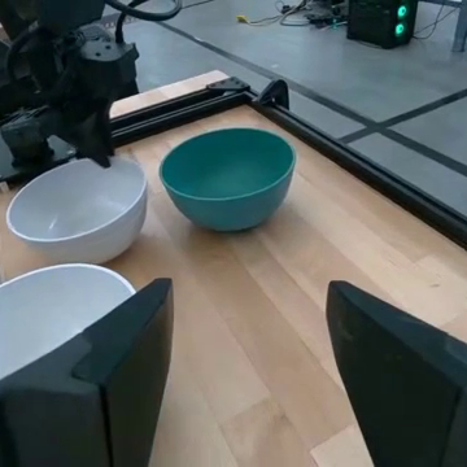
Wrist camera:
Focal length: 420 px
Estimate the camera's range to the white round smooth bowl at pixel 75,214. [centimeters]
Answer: It's roughly 50.5 cm from the lens.
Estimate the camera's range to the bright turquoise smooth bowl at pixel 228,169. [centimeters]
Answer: It's roughly 53.4 cm from the lens.
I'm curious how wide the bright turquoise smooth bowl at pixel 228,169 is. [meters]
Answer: Probably around 0.143 m.
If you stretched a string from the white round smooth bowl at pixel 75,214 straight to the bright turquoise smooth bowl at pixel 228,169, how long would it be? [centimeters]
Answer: Just about 19.8 cm.
